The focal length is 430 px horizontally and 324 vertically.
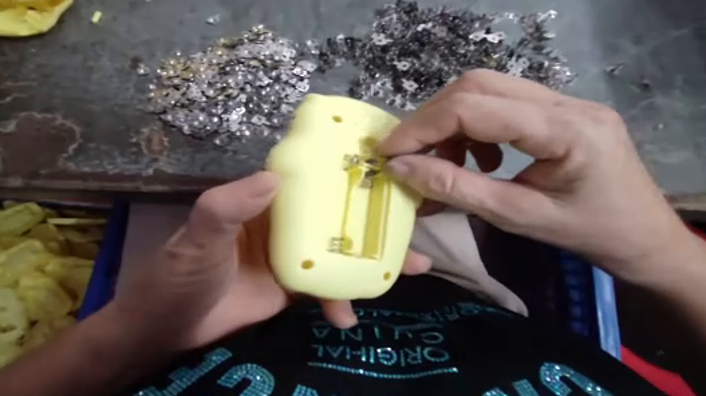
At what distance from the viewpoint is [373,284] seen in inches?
6.82

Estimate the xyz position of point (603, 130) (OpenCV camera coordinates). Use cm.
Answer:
(8.5, -3.0, 14.4)

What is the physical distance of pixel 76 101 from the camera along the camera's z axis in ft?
1.098

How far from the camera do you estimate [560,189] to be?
0.514 ft

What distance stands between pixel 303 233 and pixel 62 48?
0.338 m

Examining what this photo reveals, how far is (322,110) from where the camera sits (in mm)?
184

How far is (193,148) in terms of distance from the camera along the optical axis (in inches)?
12.41

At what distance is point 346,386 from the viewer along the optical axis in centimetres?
17.1

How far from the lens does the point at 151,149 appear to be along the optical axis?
1.043ft

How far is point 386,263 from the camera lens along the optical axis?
0.176m

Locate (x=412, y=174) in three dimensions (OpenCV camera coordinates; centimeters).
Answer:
(2.4, -1.3, 17.4)

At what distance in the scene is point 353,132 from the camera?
0.184 metres

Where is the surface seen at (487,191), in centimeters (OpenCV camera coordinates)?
(5.2, -0.3, 16.7)
